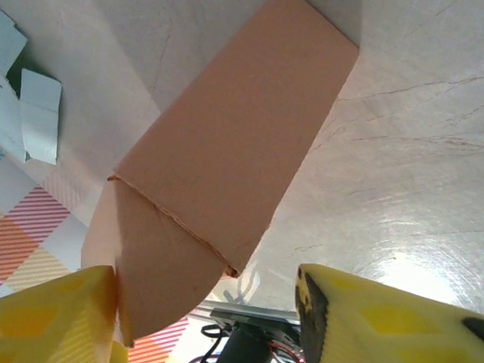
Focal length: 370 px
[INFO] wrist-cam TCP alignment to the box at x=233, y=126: 1 cm to the right, 3 cm up
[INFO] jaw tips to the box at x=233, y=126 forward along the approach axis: 3 cm
